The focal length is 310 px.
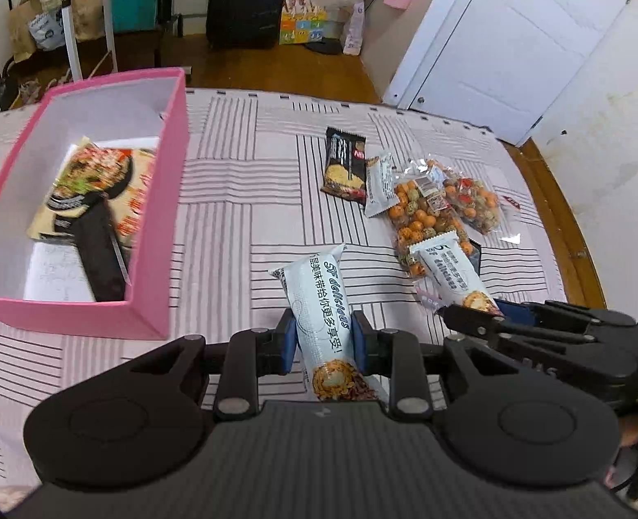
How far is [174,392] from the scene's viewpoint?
0.197 ft

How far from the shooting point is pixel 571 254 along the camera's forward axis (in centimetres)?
122.8

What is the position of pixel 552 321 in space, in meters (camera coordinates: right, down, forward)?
(0.173, 0.049, 0.176)

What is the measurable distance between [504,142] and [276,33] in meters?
1.444

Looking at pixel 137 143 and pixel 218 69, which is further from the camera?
pixel 218 69

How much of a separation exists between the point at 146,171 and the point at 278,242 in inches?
6.81

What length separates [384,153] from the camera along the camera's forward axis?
1.470 ft

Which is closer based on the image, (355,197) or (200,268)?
(200,268)

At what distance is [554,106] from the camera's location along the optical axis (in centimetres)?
120.6

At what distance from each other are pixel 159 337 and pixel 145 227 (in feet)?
0.351

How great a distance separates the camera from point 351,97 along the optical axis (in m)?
1.268

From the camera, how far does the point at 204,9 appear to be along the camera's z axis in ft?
3.678

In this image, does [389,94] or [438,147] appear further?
[389,94]

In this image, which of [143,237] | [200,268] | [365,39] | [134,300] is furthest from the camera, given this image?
[365,39]

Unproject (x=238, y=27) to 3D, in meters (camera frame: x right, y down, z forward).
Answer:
(-0.393, -1.110, 1.124)

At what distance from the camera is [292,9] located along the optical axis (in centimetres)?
119.9

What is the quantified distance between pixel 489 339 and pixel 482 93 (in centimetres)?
154.7

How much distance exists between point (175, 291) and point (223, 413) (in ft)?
0.855

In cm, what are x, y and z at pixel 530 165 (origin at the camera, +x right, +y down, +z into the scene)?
(129.1, -55.7, 147.3)

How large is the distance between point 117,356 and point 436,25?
4.622 feet

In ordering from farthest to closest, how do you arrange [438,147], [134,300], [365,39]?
[365,39], [438,147], [134,300]

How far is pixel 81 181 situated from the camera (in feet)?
0.846

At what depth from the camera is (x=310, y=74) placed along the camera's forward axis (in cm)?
127.9
